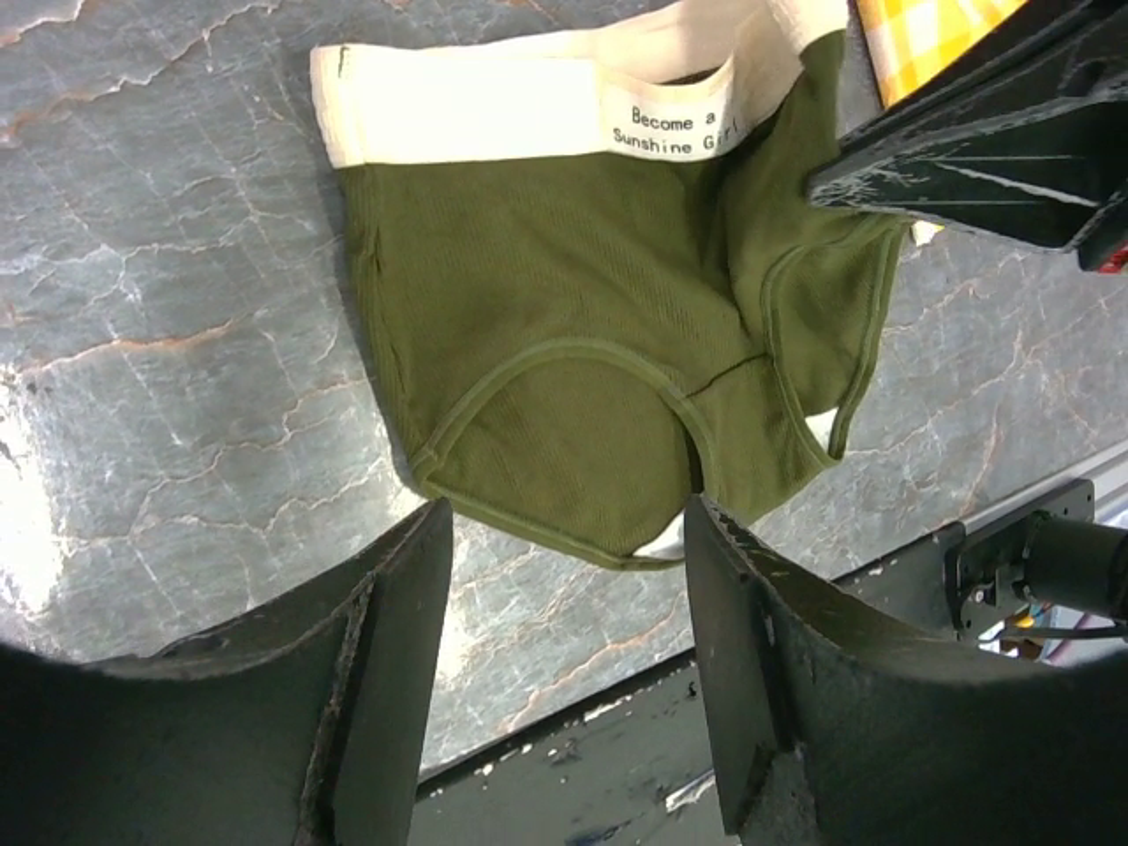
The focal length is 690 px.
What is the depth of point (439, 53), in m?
0.250
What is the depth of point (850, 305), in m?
0.343
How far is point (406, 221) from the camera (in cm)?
24.7
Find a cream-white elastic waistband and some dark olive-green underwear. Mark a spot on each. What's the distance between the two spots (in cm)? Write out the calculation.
Cream-white elastic waistband: pixel (577, 92), depth ~ 27.6 cm
Dark olive-green underwear: pixel (621, 325), depth ~ 30.3 cm
Offset in the image plane ~ 9.2 cm
Depth offset = 30.3 - 27.6 = 2.7 cm
Total distance = sqrt(offset in the image plane**2 + depth offset**2) = sqrt(9.2**2 + 2.7**2) = 9.6 cm
